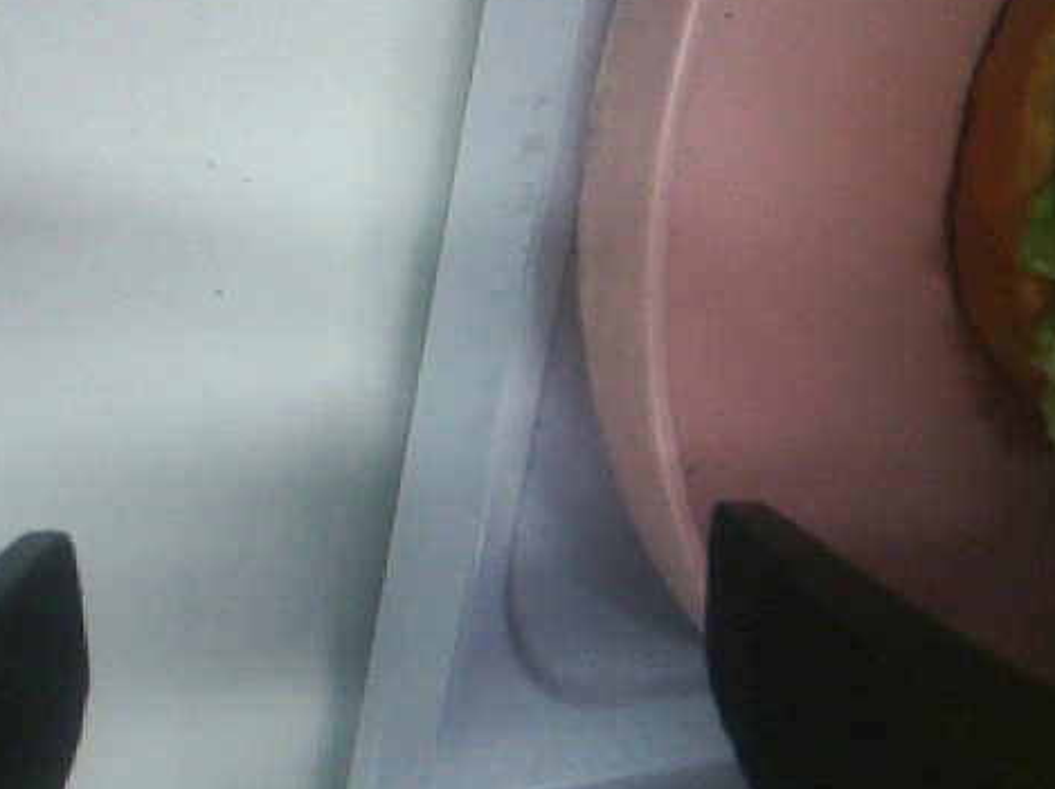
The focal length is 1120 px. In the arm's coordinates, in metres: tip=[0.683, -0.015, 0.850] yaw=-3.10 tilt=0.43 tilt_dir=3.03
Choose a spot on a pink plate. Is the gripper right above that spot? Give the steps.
Pink plate: pixel (790, 252)
Where the gripper would land: (145, 262)
Gap right in the image ≈ 0.097 m
Gap up in the image ≈ 0.007 m
Image right, in the arm's axes = (cos(yaw), sin(yaw)) = (cos(-3.10), sin(-3.10)) = (-0.999, -0.042)
Image up, in the arm's axes = (-sin(yaw), cos(yaw)) = (0.042, -0.999)
Move = gap right · image right + gap up · image up = 0.097 · (-0.999, -0.042) + 0.007 · (0.042, -0.999) = (-0.097, -0.011) m
Target = tip + move = (0.683, -0.015) + (-0.097, -0.011) = (0.586, -0.026) m
Length of the move = √((-0.097)² + (-0.011)²) = 0.098 m
Lined up (within 0.02 m)? 0.098 ≥ 0.02, so no
